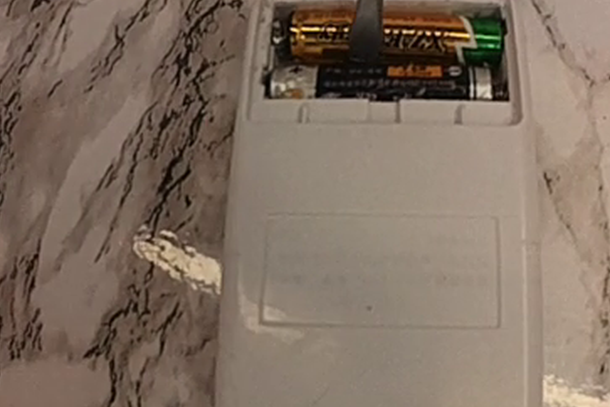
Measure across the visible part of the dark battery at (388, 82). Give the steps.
Real span ≈ 4.2 cm
Endpoints: (268, 81), (494, 83)
Span in pixels = √((494 − 268)² + (83 − 81)²) = 226 px
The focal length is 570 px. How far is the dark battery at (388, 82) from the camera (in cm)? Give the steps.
Distance from the camera = focal length × real span / span in pixels = 570 × 4.2 / 226 = 10.6 cm
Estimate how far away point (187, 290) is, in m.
0.108
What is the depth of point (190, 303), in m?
0.107
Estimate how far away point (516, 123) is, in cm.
9.5
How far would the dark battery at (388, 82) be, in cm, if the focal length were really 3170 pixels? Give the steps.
Distance from the camera = focal length × real span / span in pixels = 3170 × 4.2 / 226 = 58.9 cm
